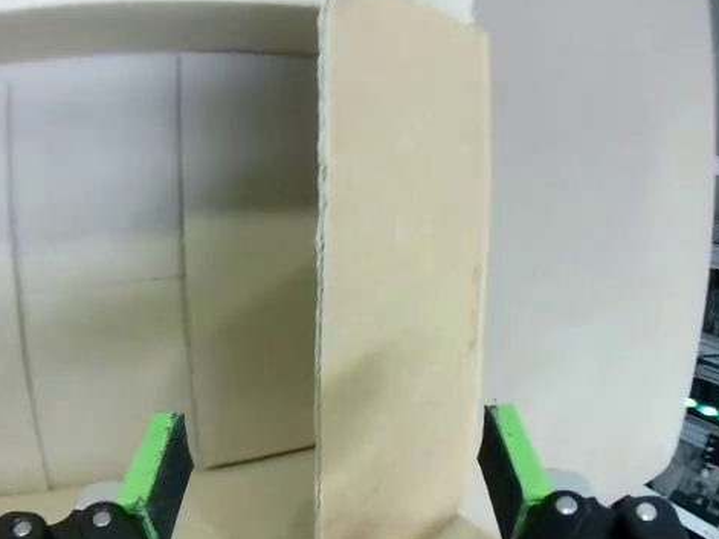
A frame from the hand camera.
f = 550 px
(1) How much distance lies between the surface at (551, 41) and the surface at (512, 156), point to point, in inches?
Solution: 3.9 inches
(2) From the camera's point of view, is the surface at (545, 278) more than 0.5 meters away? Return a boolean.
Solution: False
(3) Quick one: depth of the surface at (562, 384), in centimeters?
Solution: 45.4 centimeters
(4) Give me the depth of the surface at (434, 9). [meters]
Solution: 0.186 meters
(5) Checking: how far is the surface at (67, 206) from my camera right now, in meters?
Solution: 0.258 meters
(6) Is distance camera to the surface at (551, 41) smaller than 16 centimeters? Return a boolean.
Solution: False
